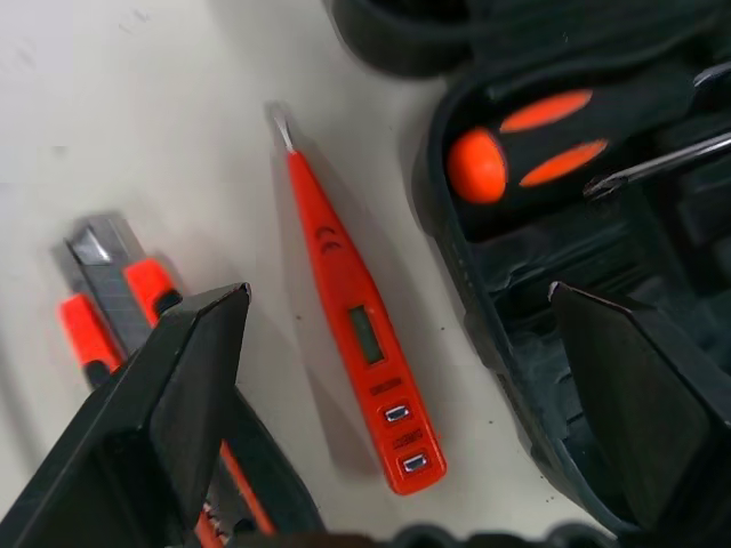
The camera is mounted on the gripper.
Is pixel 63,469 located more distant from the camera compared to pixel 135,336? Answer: no
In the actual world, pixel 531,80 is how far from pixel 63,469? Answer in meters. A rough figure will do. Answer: 0.15
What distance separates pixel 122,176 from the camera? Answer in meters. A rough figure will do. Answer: 0.14
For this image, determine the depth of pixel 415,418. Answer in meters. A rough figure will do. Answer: 0.13
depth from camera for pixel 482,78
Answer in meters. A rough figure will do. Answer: 0.13
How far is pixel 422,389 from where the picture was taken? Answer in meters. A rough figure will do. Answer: 0.14
